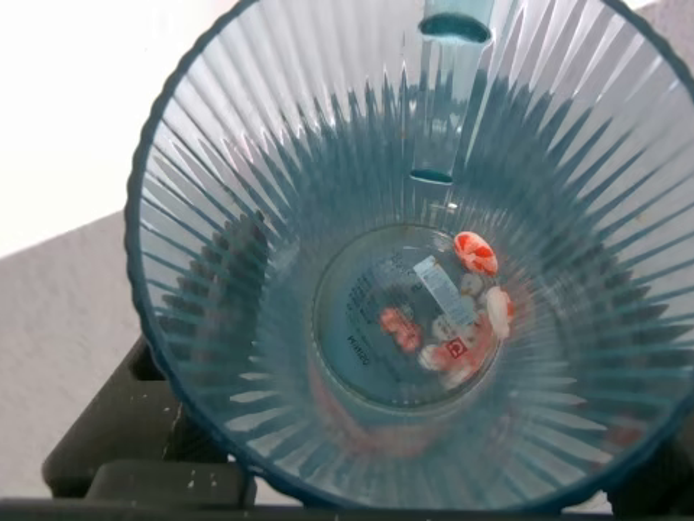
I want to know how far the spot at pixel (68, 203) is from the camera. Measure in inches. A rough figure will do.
20 inches
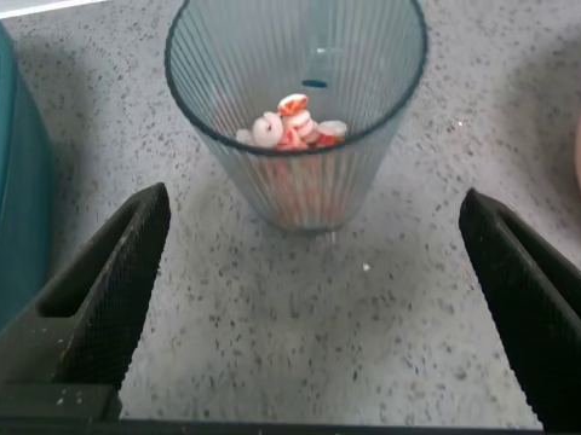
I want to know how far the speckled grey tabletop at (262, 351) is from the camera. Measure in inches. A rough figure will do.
8 inches
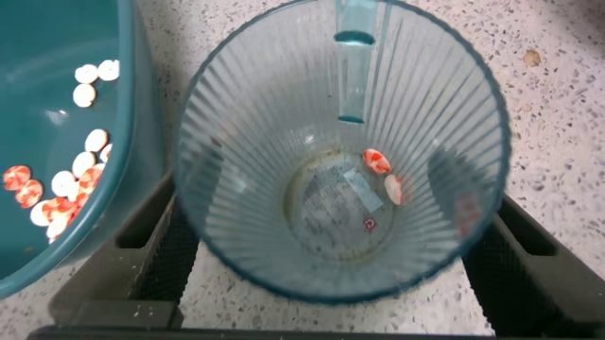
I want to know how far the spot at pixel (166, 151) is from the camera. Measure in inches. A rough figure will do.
8 inches
